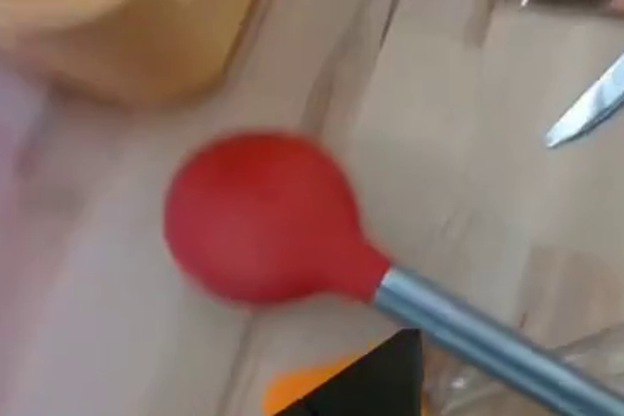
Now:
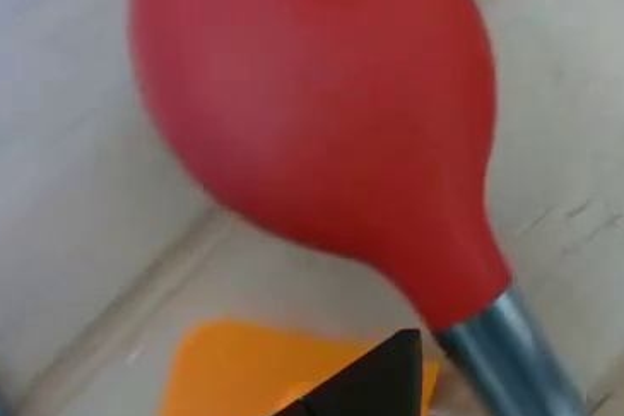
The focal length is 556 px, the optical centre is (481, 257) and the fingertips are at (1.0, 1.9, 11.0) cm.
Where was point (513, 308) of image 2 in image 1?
[411, 273]
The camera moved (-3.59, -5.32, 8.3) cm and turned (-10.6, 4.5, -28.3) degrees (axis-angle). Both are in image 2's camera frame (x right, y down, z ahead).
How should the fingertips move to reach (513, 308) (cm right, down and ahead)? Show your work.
Same point in image 1: (411, 273)
Lens distortion: small
With the camera's turn undone = (411, 273) rotated by (10.6, -4.5, 28.3) degrees = (392, 126)
Shift in y = 126 - 308 = -182 px
Pixels from centre = 126 - 257 = -131 px
Depth = (focal length · move down - pixels from centre · move ahead) / shift = (556 · (-5.32) - (-131) · 8.3) / (-182) = (-2957.92 - (-1087.3)) / (-182) = -1870.62 / (-182) = 10.3 cm
Right of the camera = (x - centre x) · depth / focal length = (513 - 481) · 10.3 / 556 = 0.6 cm
Down from the camera = (y - centre y) · depth / focal length = (308 - 257) · 10.3 / 556 = 0.9 cm
From the fingertips = (right, down, depth) - fingertips = (0.6, 0.9, 10.3) - (1.0, 1.9, 11.0) = (-0.4, -1.0, -0.7) cm
Is that point where the fingertips would close? maybe
